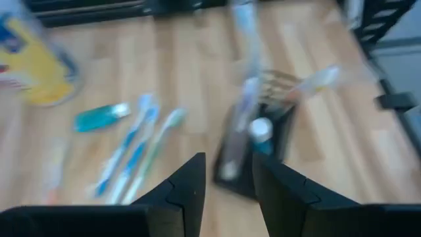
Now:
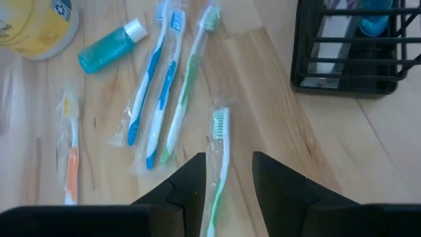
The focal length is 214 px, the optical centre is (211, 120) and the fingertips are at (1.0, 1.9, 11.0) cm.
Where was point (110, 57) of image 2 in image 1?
[98, 124]
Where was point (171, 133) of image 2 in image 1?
[130, 196]
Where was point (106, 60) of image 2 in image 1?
[94, 125]
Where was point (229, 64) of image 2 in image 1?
[179, 155]
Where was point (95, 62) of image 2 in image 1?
[86, 124]
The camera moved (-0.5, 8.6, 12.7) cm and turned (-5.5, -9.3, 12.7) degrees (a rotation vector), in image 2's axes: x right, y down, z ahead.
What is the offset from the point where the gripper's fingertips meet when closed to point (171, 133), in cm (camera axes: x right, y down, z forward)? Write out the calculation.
In image 1: (130, 196)
Lens distortion: small
Corrected for the turn = (130, 196) rotated by (5.5, 9.3, -12.7) degrees = (184, 182)
Parallax in y = 182 - 133 = 49 px
Pixels from centre = 182 - 120 = 62 px
Depth = (focal length * move down - pixels from centre * move ahead) / parallax = (214 * 8.6 - 62 * 12.7) / 49 = (1840.4 - 787.4) / 49 = 1053 / 49 = 21.5 cm
Right of the camera = (x - centre x) * depth / focal length = (171 - 211) * 21.5 / 214 = -4.0 cm
Down from the camera = (y - centre y) * depth / focal length = (133 - 120) * 21.5 / 214 = 1.3 cm
Offset = (right, down, depth) - fingertips = (-4.0, 1.3, 21.5) - (1.0, 1.9, 11.0) = (-5.0, -0.6, 10.5) cm
Between the fingers? no
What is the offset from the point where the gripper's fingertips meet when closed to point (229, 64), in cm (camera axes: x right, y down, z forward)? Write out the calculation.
In image 1: (179, 155)
Lens distortion: small
Corrected for the turn = (179, 155) rotated by (5.5, 9.3, -12.7) degrees = (220, 136)
Parallax in y = 136 - 64 = 72 px
Pixels from centre = 136 - 120 = 16 px
Depth = (focal length * move down - pixels from centre * move ahead) / parallax = (214 * 8.6 - 16 * 12.7) / 72 = (1840.4 - 203.2) / 72 = 1637.2 / 72 = 22.7 cm
Right of the camera = (x - centre x) * depth / focal length = (229 - 211) * 22.7 / 214 = 1.9 cm
Down from the camera = (y - centre y) * depth / focal length = (64 - 120) * 22.7 / 214 = -5.9 cm
Offset = (right, down, depth) - fingertips = (1.9, -5.9, 22.7) - (1.0, 1.9, 11.0) = (0.9, -7.8, 11.7) cm
Between the fingers? no
